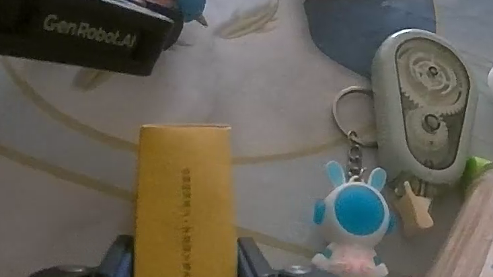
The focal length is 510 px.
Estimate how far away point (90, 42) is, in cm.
11.8
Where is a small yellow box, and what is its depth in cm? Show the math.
Location: (184, 222)
Endpoints: (134, 243), (236, 243)
Size in pixels = 236 - 134 = 102 px
True size: about 2.6 cm
Distance = focal length * true size / size in pixels = 510 * 2.6 / 102 = 13.0 cm
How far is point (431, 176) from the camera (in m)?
0.172
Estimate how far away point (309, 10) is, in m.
0.240
